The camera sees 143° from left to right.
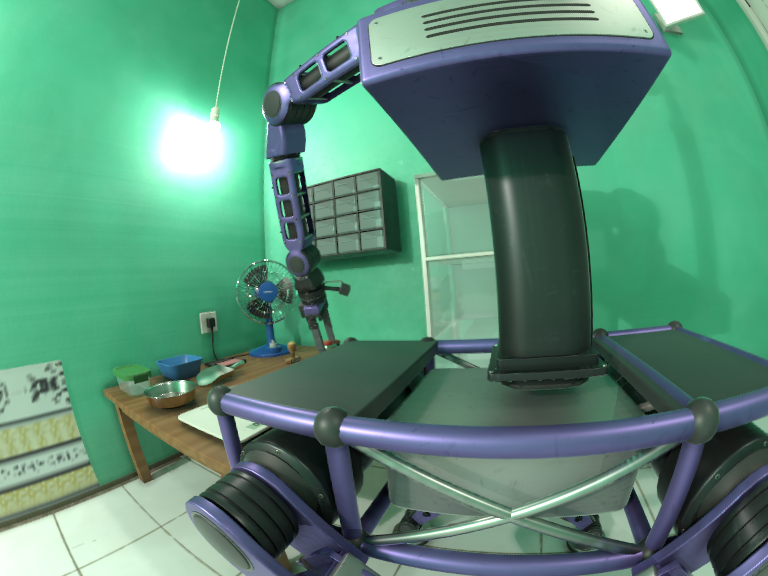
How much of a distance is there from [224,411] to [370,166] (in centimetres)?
116.5

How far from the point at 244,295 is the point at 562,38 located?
4.729 ft

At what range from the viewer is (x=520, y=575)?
162 mm

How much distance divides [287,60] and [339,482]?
198.8 cm

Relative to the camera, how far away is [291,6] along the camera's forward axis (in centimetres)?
140.3

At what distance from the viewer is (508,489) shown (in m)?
0.225

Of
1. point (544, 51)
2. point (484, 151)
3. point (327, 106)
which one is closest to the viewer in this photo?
point (544, 51)

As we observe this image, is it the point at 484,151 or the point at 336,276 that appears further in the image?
the point at 336,276

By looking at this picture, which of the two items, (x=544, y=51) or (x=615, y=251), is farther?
(x=615, y=251)

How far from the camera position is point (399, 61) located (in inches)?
6.94

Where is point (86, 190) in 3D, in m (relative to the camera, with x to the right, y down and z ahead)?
(-0.970, -0.318, 0.632)

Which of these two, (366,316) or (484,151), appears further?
(366,316)

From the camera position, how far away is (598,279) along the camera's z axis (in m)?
0.920

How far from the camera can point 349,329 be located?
4.304ft

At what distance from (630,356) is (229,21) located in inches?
82.77

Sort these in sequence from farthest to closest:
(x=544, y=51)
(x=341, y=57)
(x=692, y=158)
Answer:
(x=692, y=158), (x=341, y=57), (x=544, y=51)

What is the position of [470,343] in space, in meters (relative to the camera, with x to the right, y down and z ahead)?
(0.138, 0.089, 0.474)

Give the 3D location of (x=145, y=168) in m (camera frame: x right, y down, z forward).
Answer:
(-0.889, -0.446, 0.846)

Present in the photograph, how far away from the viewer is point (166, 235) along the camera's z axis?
3.135 ft

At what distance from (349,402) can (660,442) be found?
0.251 m

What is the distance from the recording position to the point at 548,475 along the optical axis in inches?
8.30

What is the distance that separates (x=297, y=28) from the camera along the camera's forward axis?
138.0cm

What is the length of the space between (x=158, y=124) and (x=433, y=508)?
4.674 feet
